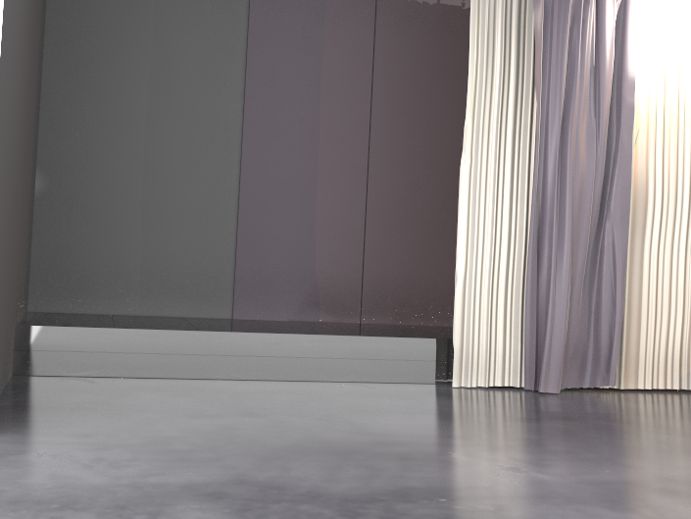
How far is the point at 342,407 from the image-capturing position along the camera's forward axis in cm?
469

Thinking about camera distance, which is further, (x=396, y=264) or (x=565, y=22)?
(x=396, y=264)

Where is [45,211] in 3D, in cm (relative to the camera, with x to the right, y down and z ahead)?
(-214, -34, 607)

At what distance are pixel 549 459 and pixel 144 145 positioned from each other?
3807 mm

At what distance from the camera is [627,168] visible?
5.87 metres

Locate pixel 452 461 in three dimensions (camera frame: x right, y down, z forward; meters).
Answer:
(0.43, 0.82, 3.59)

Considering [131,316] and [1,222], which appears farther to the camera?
[131,316]

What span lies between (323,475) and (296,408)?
1360 mm

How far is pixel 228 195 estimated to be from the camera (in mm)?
6444

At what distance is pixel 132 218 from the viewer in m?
6.24

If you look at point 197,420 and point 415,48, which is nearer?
point 197,420

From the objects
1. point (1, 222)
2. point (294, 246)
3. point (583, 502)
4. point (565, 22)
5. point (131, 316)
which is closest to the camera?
point (583, 502)

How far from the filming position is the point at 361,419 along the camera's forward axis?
173 inches

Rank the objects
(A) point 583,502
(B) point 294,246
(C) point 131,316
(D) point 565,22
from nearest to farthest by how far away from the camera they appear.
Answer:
1. (A) point 583,502
2. (D) point 565,22
3. (C) point 131,316
4. (B) point 294,246

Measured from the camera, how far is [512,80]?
5788 millimetres

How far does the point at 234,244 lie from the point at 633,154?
2.88 meters

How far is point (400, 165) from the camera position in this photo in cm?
680

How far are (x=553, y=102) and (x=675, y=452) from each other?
2505mm

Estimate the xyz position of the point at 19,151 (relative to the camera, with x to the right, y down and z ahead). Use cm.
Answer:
(-178, -59, 462)

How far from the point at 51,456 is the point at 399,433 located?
1.62 meters

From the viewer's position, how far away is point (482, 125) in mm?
5719

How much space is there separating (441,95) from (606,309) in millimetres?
2142

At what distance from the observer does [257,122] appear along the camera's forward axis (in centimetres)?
647
